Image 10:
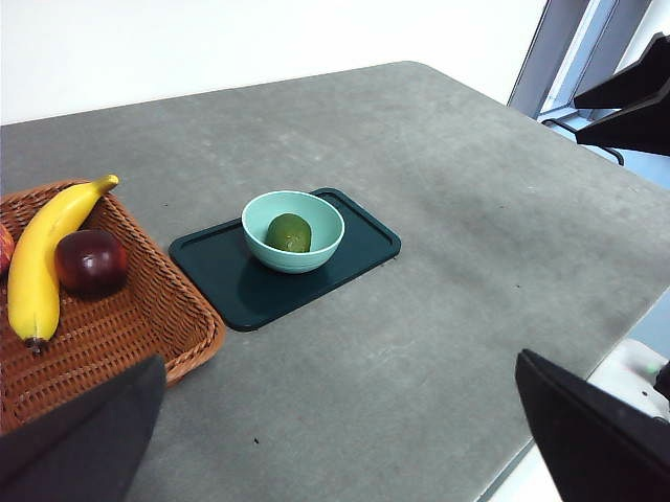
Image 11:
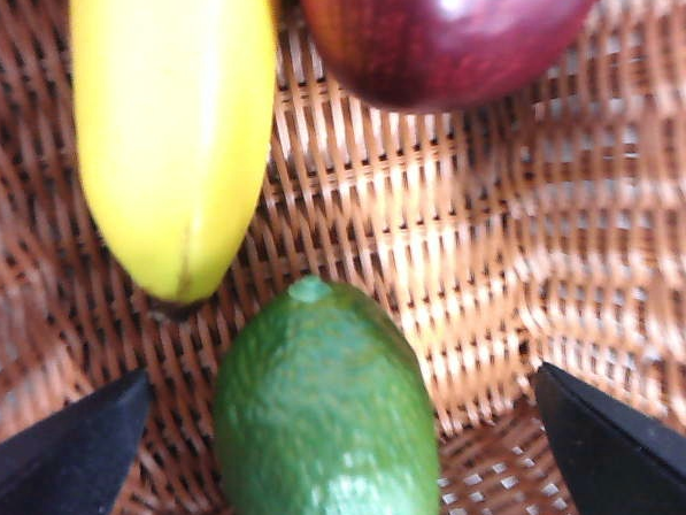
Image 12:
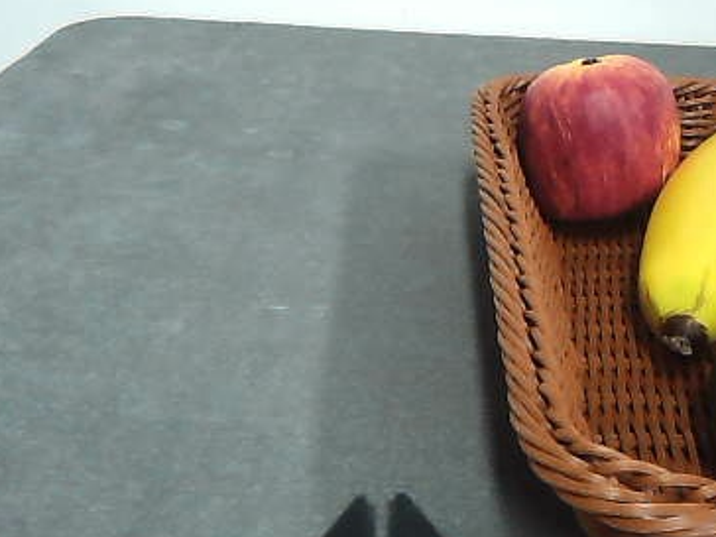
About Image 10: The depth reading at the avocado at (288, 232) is 56.1 centimeters.
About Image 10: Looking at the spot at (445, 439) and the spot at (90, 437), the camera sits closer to the spot at (90, 437).
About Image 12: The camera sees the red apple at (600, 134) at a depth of 37.6 centimeters.
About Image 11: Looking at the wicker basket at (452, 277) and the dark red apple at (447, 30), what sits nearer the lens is the dark red apple.
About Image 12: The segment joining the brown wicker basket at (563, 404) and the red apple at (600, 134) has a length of 17.9 centimeters.
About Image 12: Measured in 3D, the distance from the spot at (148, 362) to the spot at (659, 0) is 53.2 centimeters.
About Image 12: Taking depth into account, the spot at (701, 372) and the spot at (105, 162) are 32.6 centimeters apart.
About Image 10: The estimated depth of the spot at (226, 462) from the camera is 39.5 centimeters.
